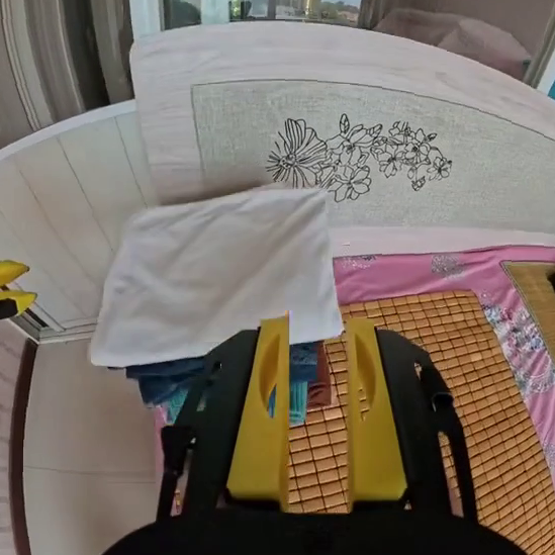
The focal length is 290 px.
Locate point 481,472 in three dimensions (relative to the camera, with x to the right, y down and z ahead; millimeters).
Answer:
(448, 425, 429)

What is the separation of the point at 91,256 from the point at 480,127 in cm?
116.3

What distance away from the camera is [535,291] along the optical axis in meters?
0.73

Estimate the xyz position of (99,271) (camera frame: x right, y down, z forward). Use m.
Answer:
(-0.612, -0.038, 0.898)

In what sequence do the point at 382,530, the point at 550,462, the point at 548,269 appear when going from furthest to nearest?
the point at 548,269 → the point at 550,462 → the point at 382,530

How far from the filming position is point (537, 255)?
2.629ft

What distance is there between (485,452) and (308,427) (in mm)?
428

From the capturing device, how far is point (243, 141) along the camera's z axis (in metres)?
0.57

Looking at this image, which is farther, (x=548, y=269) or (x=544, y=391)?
(x=548, y=269)

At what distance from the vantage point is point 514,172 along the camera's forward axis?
2.008 feet

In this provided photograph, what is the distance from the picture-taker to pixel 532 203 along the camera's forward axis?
2.234 ft

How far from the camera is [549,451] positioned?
1.386 feet

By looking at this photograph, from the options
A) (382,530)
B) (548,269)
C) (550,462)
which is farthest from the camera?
(548,269)

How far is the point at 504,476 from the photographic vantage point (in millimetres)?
412

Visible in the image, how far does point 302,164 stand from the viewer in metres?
0.62

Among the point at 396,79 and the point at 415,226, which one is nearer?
the point at 396,79

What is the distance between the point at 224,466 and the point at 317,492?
0.54 metres

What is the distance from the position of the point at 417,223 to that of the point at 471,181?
19.8cm

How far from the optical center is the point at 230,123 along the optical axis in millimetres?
540

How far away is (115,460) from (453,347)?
1245mm

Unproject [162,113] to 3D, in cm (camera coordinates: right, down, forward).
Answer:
(-23.2, -32.4, 50.4)

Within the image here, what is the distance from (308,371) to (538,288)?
928 millimetres

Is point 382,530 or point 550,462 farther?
point 550,462
